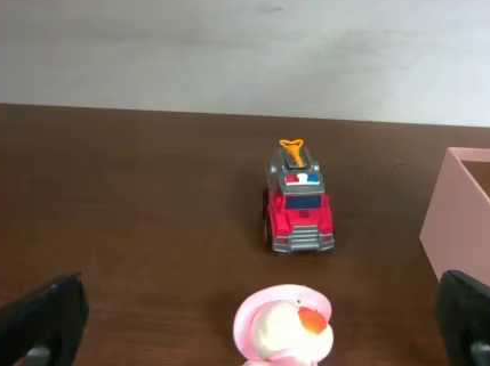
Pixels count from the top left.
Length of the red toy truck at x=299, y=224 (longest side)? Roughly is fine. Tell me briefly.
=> Maybe 11 centimeters.
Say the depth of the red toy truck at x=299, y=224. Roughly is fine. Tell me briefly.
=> Around 33 centimeters.
